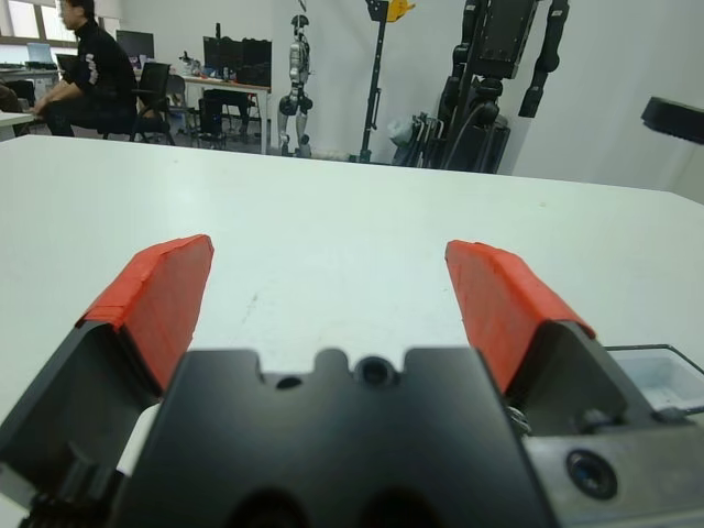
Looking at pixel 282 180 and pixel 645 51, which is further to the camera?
pixel 645 51

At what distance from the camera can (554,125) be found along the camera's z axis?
2869 millimetres

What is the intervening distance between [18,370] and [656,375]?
1.225ft

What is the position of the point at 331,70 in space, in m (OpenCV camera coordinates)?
(0.007, -2.214, 3.558)

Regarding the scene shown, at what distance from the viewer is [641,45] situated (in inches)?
98.08

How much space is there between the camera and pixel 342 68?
11.568 feet

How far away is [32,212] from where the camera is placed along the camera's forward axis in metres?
0.342

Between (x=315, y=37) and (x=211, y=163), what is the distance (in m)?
3.682

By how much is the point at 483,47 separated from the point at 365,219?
6.767ft

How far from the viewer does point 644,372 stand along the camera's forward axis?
0.203 meters

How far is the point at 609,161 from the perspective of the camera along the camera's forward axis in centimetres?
289.6

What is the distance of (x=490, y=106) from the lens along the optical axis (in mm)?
1744

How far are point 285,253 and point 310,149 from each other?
387.4 centimetres

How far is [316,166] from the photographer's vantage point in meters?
0.630

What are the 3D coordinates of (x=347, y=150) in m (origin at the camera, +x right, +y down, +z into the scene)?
(0.189, -1.488, 3.894)

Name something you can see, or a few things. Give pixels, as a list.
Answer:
- person [81,66]

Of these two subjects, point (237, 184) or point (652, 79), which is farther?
point (652, 79)

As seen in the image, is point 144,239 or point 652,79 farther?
point 652,79
